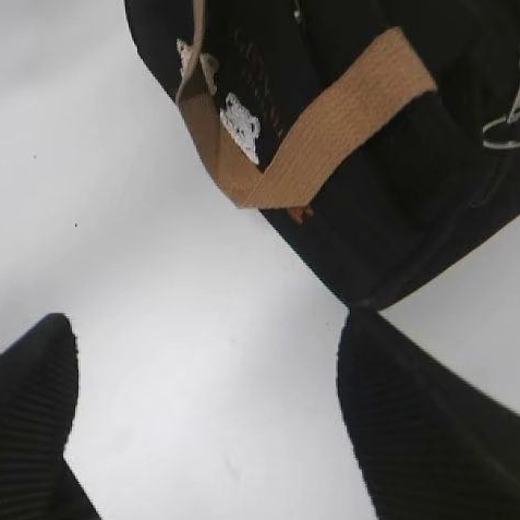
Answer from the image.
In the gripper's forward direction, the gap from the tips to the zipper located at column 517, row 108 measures 9.9 centimetres.
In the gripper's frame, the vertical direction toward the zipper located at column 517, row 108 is up.
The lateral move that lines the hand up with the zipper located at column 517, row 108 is 11.6 centimetres to the right.
